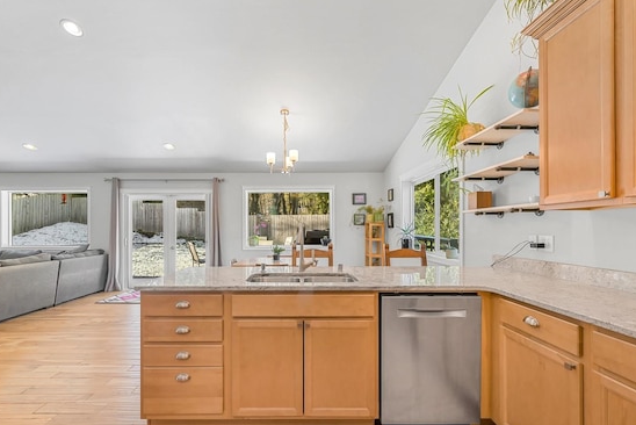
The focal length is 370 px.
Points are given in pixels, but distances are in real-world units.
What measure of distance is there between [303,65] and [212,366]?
10.1 ft

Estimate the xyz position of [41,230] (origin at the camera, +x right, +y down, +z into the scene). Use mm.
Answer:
(-5246, 342, 6802)

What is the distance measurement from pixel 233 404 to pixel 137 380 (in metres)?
1.18

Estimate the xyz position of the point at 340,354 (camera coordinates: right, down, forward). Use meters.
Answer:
(0.12, 0.80, 2.11)

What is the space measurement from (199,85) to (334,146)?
89.8 inches

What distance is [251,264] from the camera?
431 centimetres

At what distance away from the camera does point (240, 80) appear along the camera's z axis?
4.16 m

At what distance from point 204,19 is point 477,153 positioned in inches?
104

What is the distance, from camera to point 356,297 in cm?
211

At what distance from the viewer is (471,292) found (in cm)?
214

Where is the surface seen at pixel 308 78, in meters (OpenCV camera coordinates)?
(-0.12, -1.47, 4.14)

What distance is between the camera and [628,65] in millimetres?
1537

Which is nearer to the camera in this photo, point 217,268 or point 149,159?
point 217,268

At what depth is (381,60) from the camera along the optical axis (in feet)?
12.8

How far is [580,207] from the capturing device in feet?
5.98

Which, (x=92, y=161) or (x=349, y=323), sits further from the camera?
(x=92, y=161)

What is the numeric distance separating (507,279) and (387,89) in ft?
8.94

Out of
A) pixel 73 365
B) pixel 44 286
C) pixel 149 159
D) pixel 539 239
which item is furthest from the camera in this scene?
pixel 149 159

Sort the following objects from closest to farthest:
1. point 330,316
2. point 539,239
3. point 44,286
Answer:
point 330,316, point 539,239, point 44,286

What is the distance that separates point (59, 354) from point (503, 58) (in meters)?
4.55

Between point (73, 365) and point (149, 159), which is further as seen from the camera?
point (149, 159)

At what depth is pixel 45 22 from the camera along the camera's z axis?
10.8 feet

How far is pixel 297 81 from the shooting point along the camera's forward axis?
4.19 metres
